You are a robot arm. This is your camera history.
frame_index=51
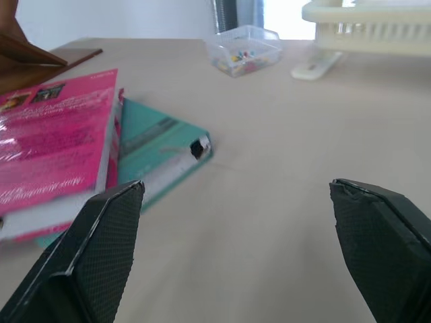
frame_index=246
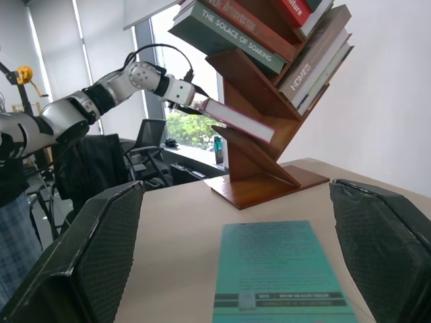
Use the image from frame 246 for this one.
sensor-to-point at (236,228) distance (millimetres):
511
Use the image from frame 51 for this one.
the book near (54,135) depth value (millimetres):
251
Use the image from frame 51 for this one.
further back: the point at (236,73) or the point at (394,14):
point at (236,73)
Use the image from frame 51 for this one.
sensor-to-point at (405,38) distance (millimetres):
278
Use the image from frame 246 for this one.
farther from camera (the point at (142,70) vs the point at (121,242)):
point at (142,70)
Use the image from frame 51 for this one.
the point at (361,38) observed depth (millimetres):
298
